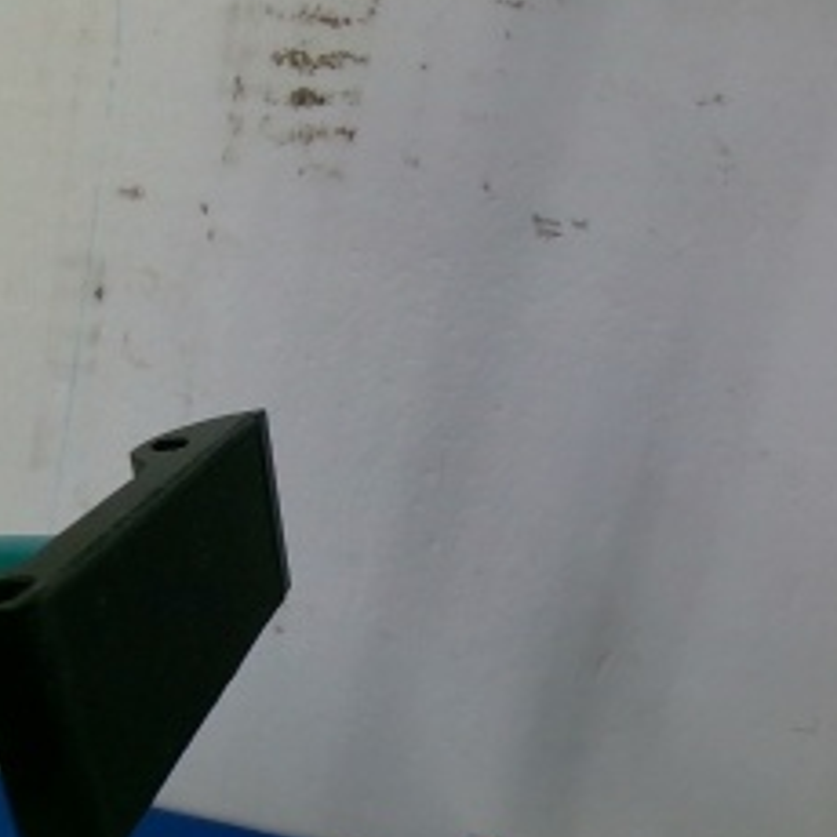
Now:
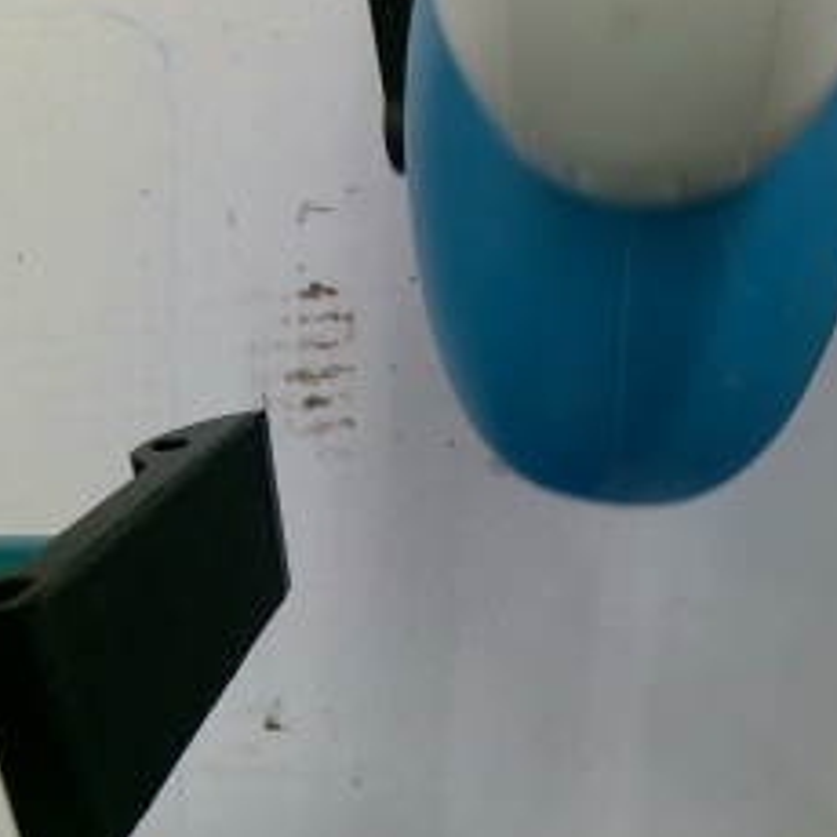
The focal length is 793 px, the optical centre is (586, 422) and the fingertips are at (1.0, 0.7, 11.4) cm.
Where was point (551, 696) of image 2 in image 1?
[562, 556]
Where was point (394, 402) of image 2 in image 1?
[416, 114]
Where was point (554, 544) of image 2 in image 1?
[603, 346]
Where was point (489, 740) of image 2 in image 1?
[467, 601]
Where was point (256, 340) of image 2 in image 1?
[239, 0]
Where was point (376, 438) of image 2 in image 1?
[382, 162]
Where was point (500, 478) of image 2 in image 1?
[545, 243]
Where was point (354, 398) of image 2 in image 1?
[362, 101]
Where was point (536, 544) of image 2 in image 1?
[578, 342]
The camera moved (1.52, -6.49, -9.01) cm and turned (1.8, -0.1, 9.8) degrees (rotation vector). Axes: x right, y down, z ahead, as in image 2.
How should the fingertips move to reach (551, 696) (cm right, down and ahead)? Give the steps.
In image 1: (562, 556)
Lens distortion: small
With the camera's turn undone = (562, 556) rotated by (-1.8, 0.1, -9.8) degrees = (589, 584)
Shift in y = 584 - 696 = -112 px
Pixels from centre = 584 - 422 = 162 px
Depth = (focal length × move down - pixels from centre × move ahead) / shift = (793 × (-6.49) - 162 × (-9.01)) / (-112) = (-5146.57 - (-1459.62)) / (-112) = -3686.95 / (-112) = 32.9 cm
Right of the camera = (x - centre x) × depth / focal length = (551 - 586) × 32.9 / 793 = -1.5 cm
Down from the camera = (y - centre y) × depth / focal length = (696 - 422) × 32.9 / 793 = 11.4 cm
From the fingertips = (right, down, depth) - fingertips = (-1.5, 11.4, 32.9) - (1.0, 0.7, 11.4) = (-2.5, 10.7, 21.5) cm
Between the fingers? no
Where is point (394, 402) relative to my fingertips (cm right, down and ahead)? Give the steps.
In image 1: (416, 114)
Lens distortion: small
With the camera's turn undone = (416, 114) rotated by (-1.8, 0.1, -9.8) degrees = (372, 175)
Shift in y = 175 - 402 = -227 px
Pixels from centre = 175 - 422 = -247 px
Depth = (focal length × move down - pixels from centre × move ahead) / shift = (793 × (-6.49) - (-247) × (-9.01)) / (-227) = (-5146.57 - 2225.47) / (-227) = -7372.04 / (-227) = 32.5 cm
Right of the camera = (x - centre x) × depth / focal length = (394 - 586) × 32.5 / 793 = -7.9 cm
Down from the camera = (y - centre y) × depth / focal length = (402 - 422) × 32.5 / 793 = -0.8 cm
From the fingertips = (right, down, depth) - fingertips = (-7.9, -0.8, 32.5) - (1.0, 0.7, 11.4) = (-8.9, -1.5, 21.1) cm
Between the fingers? no
